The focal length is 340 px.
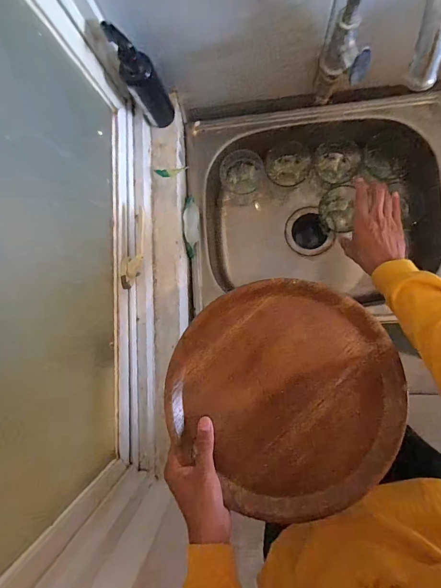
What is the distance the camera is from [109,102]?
1.716 ft

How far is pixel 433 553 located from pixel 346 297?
29.3cm

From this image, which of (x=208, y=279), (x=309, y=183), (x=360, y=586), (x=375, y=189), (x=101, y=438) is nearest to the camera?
(x=360, y=586)

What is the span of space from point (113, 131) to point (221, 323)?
0.35 metres

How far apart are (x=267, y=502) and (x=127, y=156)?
0.55m

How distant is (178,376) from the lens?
443 mm

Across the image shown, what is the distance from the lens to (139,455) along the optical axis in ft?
1.87

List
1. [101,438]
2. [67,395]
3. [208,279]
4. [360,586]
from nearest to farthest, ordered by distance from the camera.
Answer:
[360,586]
[67,395]
[101,438]
[208,279]

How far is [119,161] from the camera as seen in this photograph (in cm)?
54.8

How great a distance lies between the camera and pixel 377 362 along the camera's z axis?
0.43 metres

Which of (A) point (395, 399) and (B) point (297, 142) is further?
(B) point (297, 142)

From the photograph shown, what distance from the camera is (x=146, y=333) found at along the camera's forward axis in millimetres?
589

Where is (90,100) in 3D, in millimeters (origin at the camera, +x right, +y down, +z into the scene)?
(-183, -272, 484)

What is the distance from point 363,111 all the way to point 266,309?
0.47 meters

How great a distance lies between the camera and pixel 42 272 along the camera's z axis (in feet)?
1.41

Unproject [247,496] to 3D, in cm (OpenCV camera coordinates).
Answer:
(3.4, 25.4, 43.0)

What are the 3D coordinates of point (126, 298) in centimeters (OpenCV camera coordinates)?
(-15.4, 0.7, 56.3)

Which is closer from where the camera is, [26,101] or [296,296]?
[296,296]

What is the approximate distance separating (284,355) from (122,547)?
1.046 feet

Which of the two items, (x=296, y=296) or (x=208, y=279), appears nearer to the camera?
(x=296, y=296)

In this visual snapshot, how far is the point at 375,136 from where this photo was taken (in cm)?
65.0

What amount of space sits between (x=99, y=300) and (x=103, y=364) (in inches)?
3.79

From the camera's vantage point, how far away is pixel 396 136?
0.63 metres
